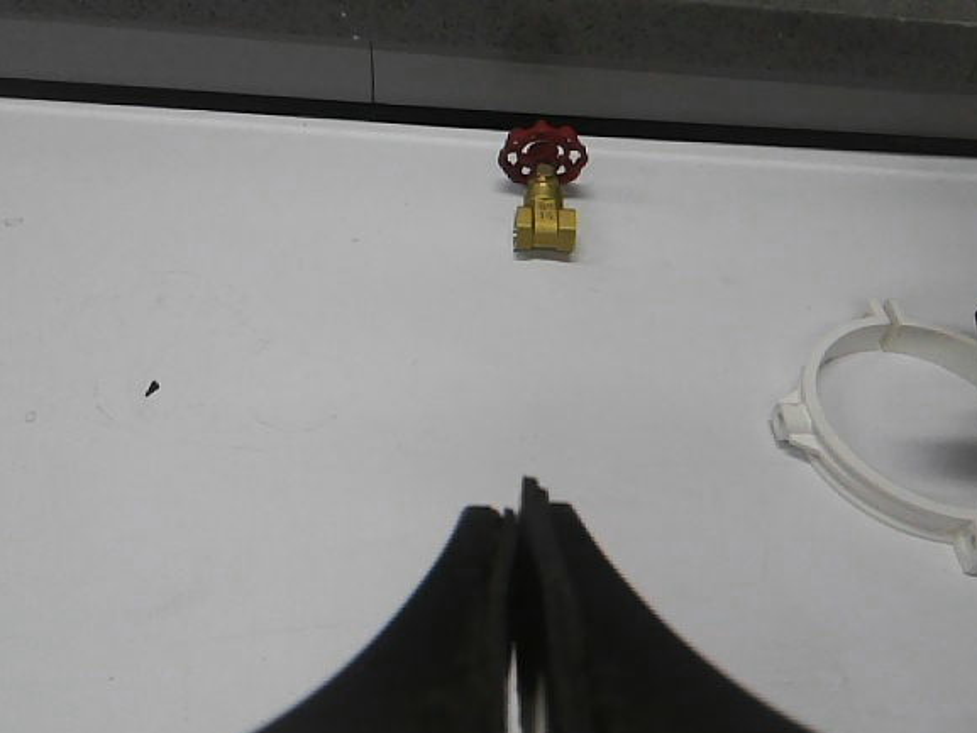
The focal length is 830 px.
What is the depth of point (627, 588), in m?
0.095
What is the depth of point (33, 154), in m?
0.487
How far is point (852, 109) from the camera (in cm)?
53.7
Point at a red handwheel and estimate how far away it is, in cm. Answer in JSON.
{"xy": [542, 149], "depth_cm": 48.2}
